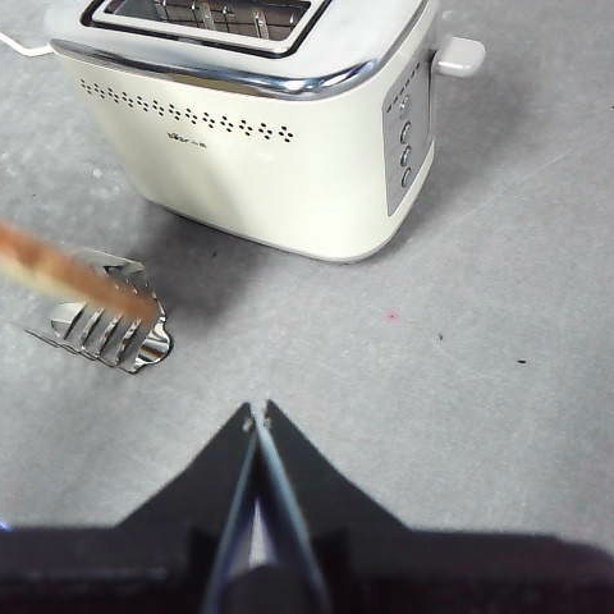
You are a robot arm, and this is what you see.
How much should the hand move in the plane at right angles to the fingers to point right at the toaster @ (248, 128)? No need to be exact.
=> 0.01 m left, then 0.05 m up
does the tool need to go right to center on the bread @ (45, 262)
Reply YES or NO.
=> NO
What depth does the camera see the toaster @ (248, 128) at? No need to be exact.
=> 0.34 m
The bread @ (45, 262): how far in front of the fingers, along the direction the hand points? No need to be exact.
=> 0.19 m
